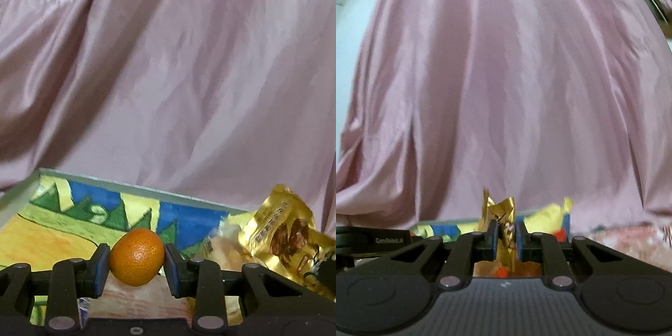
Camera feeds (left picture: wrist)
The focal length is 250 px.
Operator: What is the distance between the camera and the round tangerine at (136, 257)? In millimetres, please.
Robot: about 131 millimetres
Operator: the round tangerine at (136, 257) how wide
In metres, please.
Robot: about 0.034 metres
